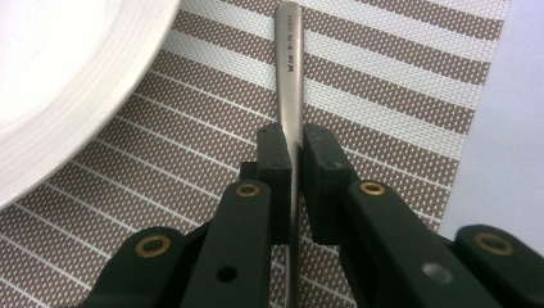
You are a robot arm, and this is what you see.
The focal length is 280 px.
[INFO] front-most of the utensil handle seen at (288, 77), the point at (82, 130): The point at (82, 130).
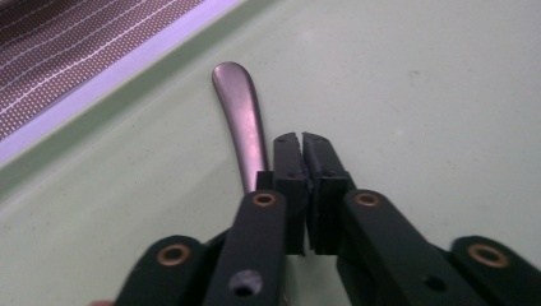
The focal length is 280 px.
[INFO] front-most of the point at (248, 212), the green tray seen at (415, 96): The point at (248, 212).
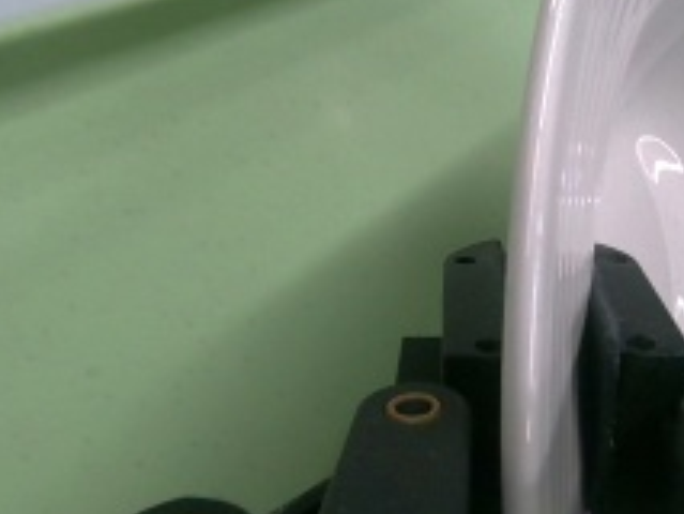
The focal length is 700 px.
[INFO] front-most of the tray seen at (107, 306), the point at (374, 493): The point at (374, 493).
